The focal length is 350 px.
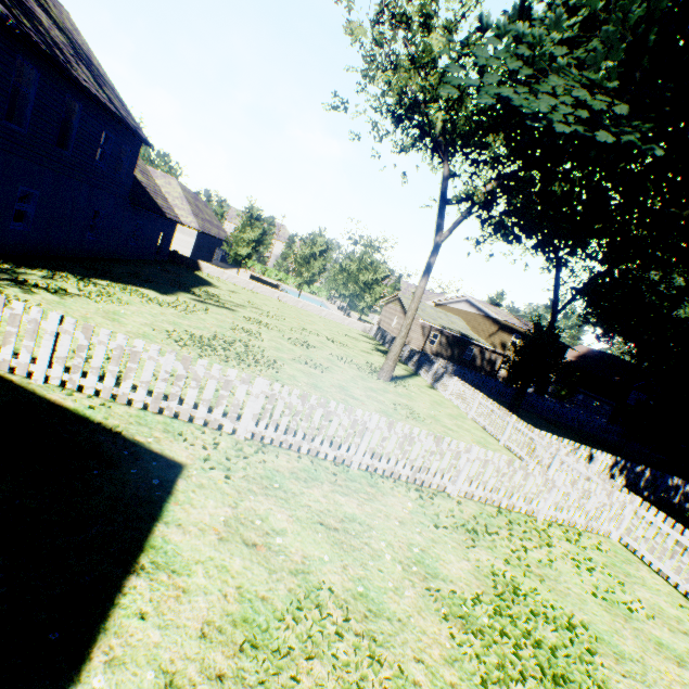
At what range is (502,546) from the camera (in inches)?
263

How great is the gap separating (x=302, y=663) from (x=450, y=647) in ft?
6.34

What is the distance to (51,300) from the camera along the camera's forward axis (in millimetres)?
10166

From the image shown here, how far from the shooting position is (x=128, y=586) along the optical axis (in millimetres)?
3418

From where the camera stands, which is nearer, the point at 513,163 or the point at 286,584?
the point at 286,584

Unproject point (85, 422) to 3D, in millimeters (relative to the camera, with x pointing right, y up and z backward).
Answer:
(-4106, -1236, -5516)

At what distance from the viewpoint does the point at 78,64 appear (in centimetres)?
1421

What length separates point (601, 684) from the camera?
4.47 meters

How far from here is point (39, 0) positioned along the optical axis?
13924 millimetres

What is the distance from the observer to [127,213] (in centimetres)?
2061

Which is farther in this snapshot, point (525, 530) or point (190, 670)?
point (525, 530)

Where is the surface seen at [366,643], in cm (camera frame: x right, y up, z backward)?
(24, -326, -378)

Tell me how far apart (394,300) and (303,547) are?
47.9 metres

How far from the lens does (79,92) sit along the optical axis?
44.7 ft

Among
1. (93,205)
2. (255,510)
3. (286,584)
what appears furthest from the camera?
(93,205)

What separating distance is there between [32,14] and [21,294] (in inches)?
407

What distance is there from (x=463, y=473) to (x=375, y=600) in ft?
13.7

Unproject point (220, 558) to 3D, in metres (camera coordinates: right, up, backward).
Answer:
(-1.46, -2.52, -4.11)

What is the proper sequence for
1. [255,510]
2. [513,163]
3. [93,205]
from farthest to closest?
[93,205] > [513,163] > [255,510]

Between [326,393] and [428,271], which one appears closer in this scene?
[326,393]

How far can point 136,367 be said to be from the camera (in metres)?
6.22

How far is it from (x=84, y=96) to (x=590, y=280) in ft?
92.1

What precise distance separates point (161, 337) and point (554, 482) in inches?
451
